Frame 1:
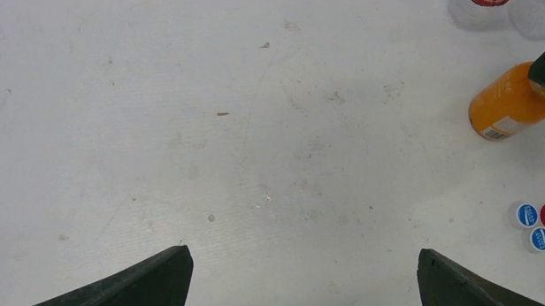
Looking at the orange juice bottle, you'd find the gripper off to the left in this shot.
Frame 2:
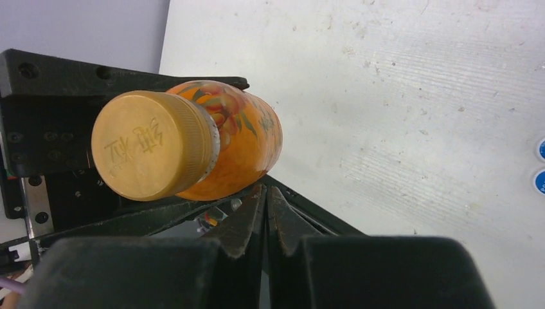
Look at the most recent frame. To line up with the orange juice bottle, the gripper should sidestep left.
